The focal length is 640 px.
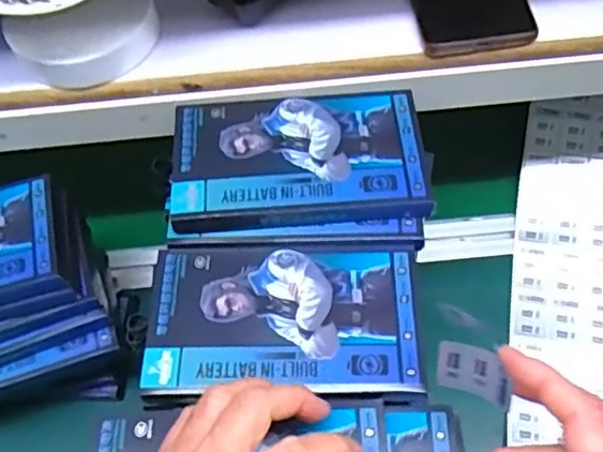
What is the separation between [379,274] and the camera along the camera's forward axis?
402 mm

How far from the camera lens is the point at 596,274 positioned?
58.3cm

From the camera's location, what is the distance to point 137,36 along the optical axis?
0.438m

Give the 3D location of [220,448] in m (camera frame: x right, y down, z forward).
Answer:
(-0.037, 0.102, 0.295)

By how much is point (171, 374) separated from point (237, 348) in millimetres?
40

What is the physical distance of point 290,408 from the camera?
0.318 meters

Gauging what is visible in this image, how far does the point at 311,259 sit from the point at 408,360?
0.087 metres

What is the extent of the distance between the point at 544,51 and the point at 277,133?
18.6 centimetres

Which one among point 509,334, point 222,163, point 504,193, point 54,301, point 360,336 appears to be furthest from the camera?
point 504,193

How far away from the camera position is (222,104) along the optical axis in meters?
0.445

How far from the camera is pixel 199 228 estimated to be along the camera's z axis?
406 millimetres

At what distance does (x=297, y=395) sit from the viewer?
0.321 metres

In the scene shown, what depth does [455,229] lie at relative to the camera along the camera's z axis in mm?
619

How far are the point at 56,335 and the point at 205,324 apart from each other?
16.2 centimetres

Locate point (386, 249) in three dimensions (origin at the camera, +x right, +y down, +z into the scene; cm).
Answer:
(5.4, 1.5, 41.0)

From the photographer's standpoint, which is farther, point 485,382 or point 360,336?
point 360,336

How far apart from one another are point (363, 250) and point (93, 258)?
0.250 m

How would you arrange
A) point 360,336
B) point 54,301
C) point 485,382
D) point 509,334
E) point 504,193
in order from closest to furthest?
point 485,382
point 360,336
point 54,301
point 509,334
point 504,193

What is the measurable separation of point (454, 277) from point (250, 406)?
340mm

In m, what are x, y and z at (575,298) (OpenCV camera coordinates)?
(0.245, 0.065, 0.575)

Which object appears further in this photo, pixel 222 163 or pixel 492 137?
pixel 492 137

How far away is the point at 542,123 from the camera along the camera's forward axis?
24.50 inches

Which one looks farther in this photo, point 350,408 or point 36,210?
point 36,210
